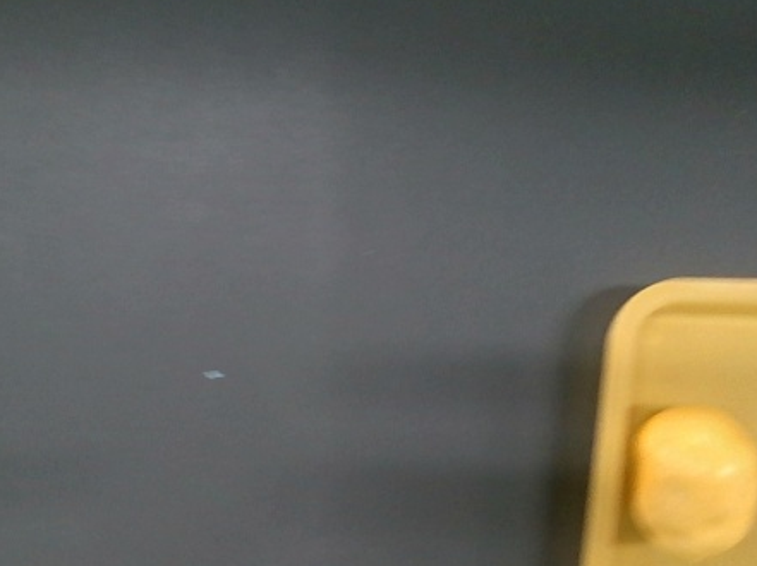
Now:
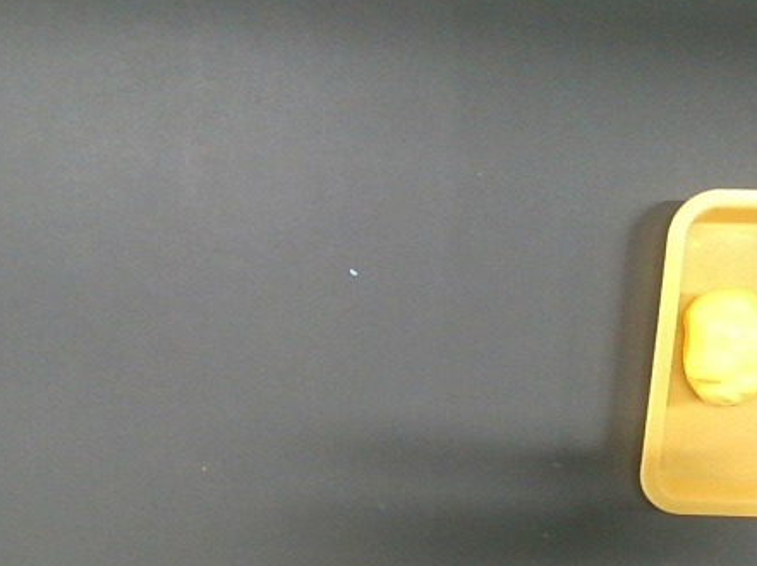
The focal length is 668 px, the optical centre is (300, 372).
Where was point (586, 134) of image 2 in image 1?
[504, 201]
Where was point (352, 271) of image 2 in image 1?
[209, 375]
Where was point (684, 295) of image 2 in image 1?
[635, 408]
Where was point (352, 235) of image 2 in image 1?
[207, 331]
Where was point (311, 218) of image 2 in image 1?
[155, 310]
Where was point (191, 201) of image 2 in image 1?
[10, 289]
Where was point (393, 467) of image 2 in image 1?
out of view
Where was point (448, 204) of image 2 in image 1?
[327, 292]
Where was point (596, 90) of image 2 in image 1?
[516, 142]
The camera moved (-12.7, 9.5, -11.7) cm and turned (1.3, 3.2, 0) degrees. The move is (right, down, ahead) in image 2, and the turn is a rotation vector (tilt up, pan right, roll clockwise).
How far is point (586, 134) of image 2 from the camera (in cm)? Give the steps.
Match in image 1: (504, 201)
Lens distortion: small
Without the rotation = (504, 201) rotated by (-1.3, -3.2, 0) degrees = (463, 220)
Shift in x = 463 − 586 = -123 px
Pixels from centre = 463 − 300 = 163 px
Depth = (focal length × move right − pixels from centre × move ahead) / shift = (668 × (-12.7) − 163 × (-11.7)) / (-123) = (-8483.6 − (-1907.1)) / (-123) = -6576.5 / (-123) = 53.5 cm
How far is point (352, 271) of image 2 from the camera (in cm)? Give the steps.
Match in image 1: (209, 375)
Lens distortion: small
Without the rotation = (209, 375) rotated by (-1.3, -3.2, 0) degrees = (171, 390)
Shift in x = 171 − 352 = -181 px
Pixels from centre = 171 − 300 = -129 px
Depth = (focal length × move right − pixels from centre × move ahead) / shift = (668 × (-12.7) − (-129) × (-11.7)) / (-181) = (-8483.6 − 1509.3) / (-181) = -9992.9 / (-181) = 55.2 cm
